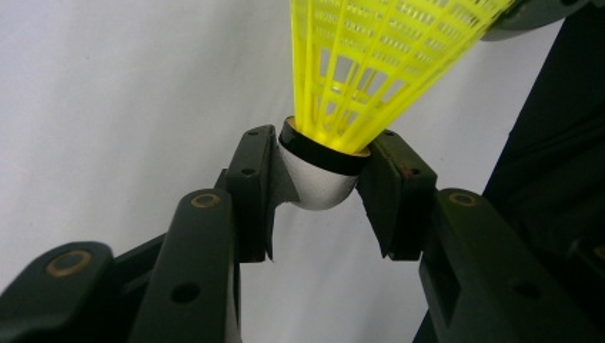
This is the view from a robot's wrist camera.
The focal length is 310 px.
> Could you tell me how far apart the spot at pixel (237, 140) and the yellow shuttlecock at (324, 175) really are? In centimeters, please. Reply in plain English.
The real-world distance between the spot at pixel (237, 140) and the yellow shuttlecock at (324, 175) is approximately 6.8 centimeters.
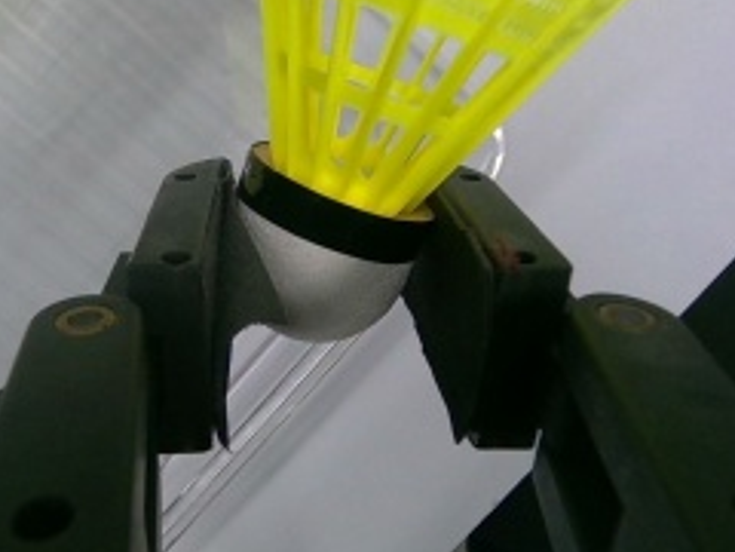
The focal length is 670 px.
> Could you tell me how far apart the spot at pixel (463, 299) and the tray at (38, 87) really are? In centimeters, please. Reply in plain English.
The real-world distance between the spot at pixel (463, 299) and the tray at (38, 87) is approximately 14.9 centimeters.
